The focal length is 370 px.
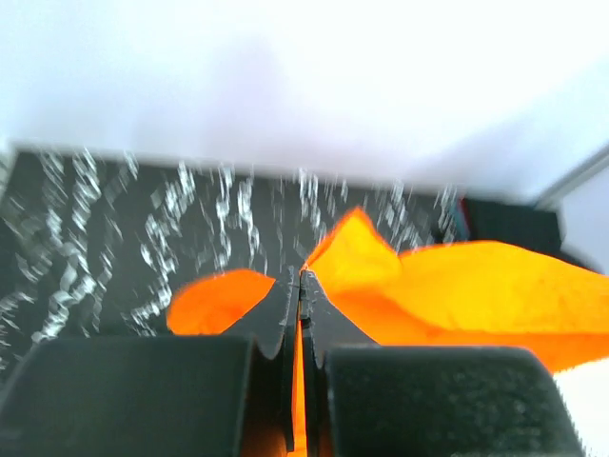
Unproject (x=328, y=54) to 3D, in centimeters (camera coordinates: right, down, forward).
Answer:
(3.3, -25.4, 52.8)

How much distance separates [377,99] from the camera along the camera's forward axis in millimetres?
614

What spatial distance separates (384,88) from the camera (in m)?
0.596

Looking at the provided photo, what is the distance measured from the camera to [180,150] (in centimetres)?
66.1

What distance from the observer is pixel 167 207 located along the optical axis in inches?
25.03

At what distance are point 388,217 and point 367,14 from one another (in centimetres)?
41.2

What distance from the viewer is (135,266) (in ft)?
1.853

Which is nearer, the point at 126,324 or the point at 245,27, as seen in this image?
the point at 245,27

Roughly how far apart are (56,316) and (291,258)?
1.180 ft

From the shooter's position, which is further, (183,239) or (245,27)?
(183,239)

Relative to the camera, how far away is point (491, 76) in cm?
60.1

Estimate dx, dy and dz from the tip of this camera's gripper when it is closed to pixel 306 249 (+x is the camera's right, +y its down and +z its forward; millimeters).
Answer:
(4, 13, 533)

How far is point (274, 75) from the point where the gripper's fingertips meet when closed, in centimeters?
47.2

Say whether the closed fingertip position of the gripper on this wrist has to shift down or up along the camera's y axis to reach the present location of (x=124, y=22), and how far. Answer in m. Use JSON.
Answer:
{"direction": "up", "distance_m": 0.277}

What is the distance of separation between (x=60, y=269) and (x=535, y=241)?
88.4 cm

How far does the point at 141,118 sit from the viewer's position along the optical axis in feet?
1.918

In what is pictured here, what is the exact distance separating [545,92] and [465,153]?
0.175 meters

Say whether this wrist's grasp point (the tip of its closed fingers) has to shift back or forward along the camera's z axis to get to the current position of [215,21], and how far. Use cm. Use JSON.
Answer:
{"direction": "forward", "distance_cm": 31.6}

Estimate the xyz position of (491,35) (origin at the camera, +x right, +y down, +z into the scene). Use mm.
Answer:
(271, -286, 535)

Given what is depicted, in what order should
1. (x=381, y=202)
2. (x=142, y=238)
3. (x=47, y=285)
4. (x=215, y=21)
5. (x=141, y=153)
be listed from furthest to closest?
(x=381, y=202) → (x=141, y=153) → (x=142, y=238) → (x=47, y=285) → (x=215, y=21)

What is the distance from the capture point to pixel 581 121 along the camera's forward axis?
0.730m

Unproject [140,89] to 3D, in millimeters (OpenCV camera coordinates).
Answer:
(-242, -209, 537)

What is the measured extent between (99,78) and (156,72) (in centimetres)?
7.9

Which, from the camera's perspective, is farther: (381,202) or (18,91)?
(381,202)

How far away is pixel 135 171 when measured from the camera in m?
0.651

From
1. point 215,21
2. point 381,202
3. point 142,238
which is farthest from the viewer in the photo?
point 381,202

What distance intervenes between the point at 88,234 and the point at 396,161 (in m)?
0.579
